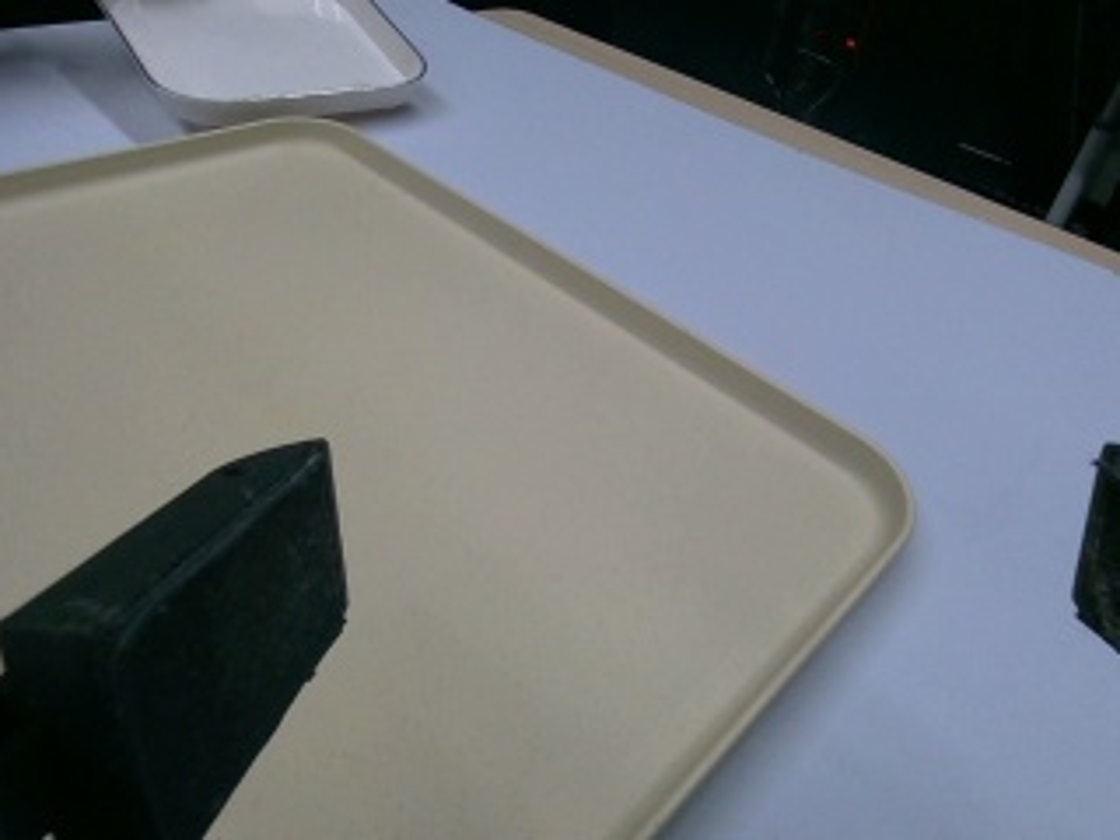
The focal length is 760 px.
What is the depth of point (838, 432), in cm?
26.6
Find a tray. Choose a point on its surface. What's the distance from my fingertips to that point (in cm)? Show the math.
Where the fingertips would meet: pixel (702, 463), depth ≈ 11.2 cm
Tray: pixel (243, 61), depth ≈ 49.0 cm
Forward = object depth - fingertip depth = 49.0 - 11.2 = 37.8 cm
Right of the fingertips ≈ -26.8 cm
Down from the fingertips ≈ -23.9 cm
Straight-line distance = sqrt(forward^2 + right^2 + down^2) = sqrt(37.8^2 + (-26.8)^2 + (-23.9)^2) = 52.1 cm
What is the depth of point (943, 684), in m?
0.209
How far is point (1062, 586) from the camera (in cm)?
24.0
